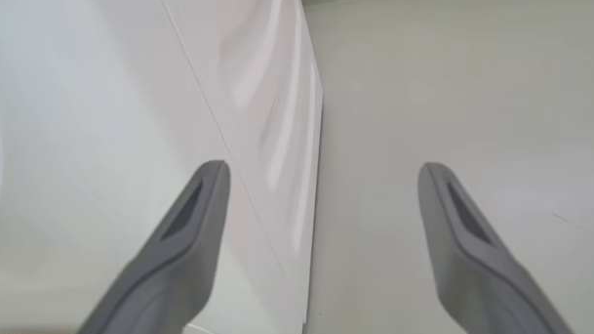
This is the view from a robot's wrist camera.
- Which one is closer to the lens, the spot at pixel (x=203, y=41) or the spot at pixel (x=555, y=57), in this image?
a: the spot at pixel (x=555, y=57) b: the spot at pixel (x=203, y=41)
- b
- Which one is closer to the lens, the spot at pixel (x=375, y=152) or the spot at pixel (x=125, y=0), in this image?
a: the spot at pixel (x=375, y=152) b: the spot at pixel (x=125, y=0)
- b
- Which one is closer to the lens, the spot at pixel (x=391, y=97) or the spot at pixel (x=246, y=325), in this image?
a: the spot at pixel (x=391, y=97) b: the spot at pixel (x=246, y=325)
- b
